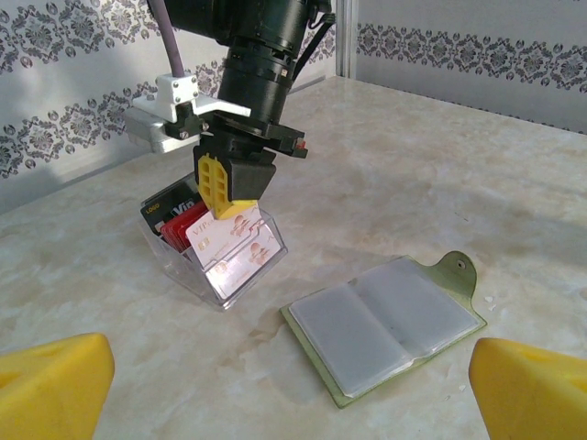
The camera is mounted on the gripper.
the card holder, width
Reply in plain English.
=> Edge to edge, the card holder spans 102 millimetres.
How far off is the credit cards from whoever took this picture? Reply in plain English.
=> Seen from the camera, the credit cards lie at a depth of 360 millimetres.
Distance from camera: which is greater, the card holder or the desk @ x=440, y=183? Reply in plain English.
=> Given the card holder and the desk, the farther one from the lens is the desk.
